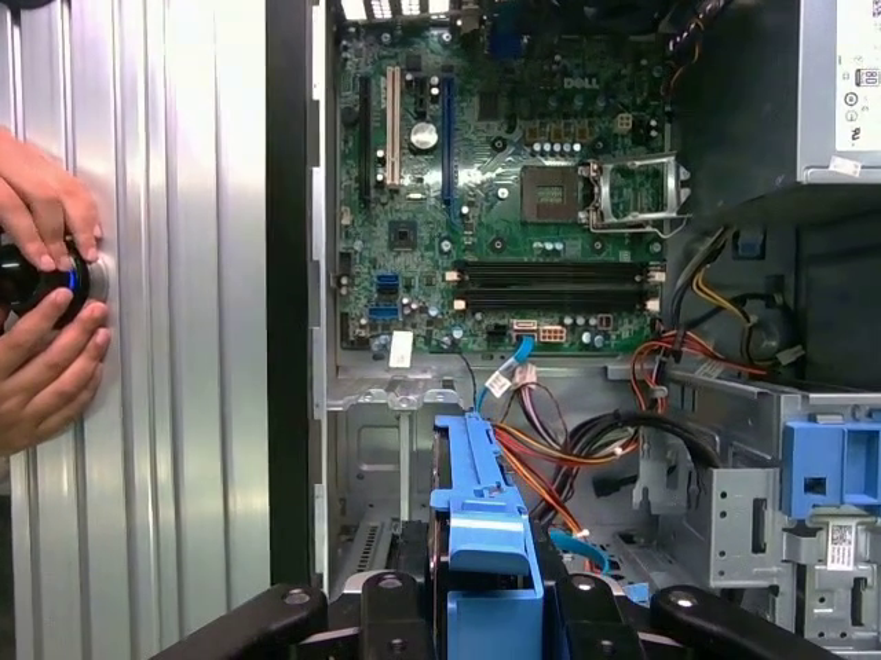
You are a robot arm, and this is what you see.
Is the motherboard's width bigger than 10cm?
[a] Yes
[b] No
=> [a] Yes
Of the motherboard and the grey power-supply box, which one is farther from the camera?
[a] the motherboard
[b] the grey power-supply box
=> [a] the motherboard
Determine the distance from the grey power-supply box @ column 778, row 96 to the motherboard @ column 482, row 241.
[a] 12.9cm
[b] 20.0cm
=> [b] 20.0cm
